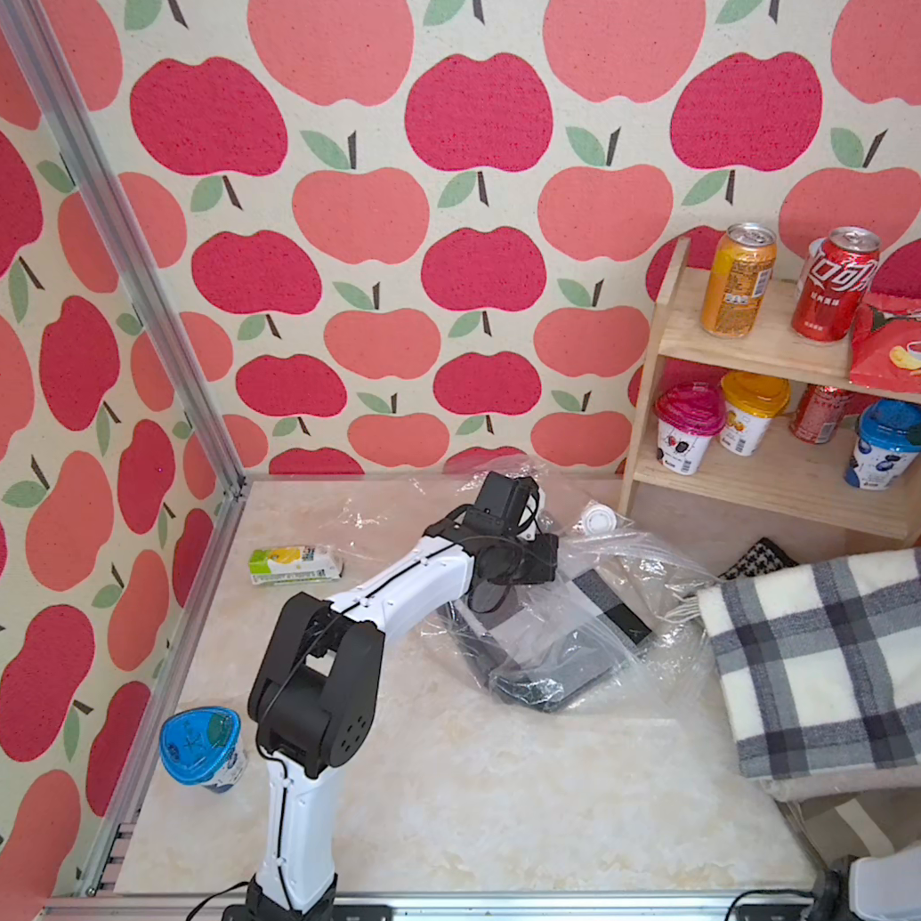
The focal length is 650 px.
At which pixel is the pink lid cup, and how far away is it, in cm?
(687, 414), 86.8 cm
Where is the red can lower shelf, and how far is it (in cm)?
(817, 414), 93.0 cm
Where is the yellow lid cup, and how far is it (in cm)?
(751, 400), 89.5 cm
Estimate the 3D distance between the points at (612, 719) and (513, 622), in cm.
20.4
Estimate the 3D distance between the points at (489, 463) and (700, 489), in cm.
43.4
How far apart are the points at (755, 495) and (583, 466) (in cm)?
40.5
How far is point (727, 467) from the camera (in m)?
0.959
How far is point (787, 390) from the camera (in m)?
0.897
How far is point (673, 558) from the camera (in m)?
0.904
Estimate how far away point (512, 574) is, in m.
0.840
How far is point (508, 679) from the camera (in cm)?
90.3
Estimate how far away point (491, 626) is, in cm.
99.1
